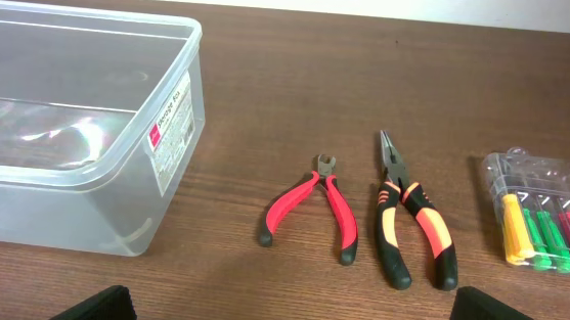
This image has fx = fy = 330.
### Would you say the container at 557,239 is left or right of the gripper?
right

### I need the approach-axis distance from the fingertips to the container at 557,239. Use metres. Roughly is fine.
0.13

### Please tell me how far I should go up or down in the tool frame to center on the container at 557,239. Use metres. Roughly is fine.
down 0.07

